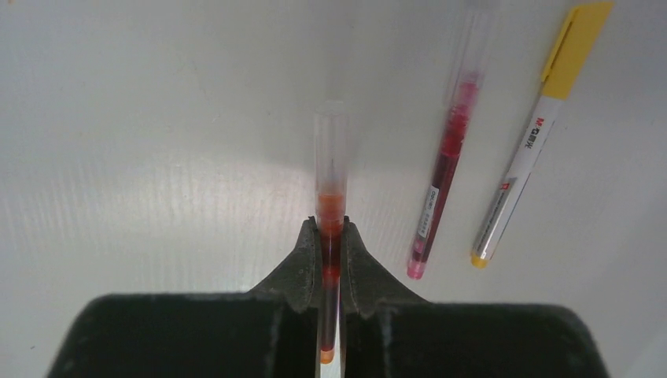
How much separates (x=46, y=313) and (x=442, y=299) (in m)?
0.24

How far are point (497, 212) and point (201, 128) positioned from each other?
0.533 feet

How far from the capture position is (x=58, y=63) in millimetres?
143

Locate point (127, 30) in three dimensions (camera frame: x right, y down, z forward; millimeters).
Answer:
(-87, -66, 140)

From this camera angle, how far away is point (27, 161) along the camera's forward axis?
6.28 inches

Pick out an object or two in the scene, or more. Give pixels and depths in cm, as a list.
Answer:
- yellow clipped cap (579, 38): 15.2 cm
- yellow pen (524, 153): 17.4 cm
- pink pen (438, 181): 17.6 cm
- orange-red pen (331, 206): 12.2 cm

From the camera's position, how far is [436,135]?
17.1 cm

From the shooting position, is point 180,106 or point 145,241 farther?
point 145,241

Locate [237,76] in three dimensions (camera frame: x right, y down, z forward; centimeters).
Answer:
(-4.4, -5.0, 15.2)

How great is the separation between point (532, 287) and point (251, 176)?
192 mm

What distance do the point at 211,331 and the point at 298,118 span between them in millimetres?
138

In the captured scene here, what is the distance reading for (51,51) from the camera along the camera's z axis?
141 millimetres

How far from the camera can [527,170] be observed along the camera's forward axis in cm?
17.6

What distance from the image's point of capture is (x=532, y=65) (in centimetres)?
16.0

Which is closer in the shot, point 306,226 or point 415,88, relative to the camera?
point 306,226

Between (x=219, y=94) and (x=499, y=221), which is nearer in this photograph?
(x=219, y=94)

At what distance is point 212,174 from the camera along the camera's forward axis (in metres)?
0.17

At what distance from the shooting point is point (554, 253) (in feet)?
0.69
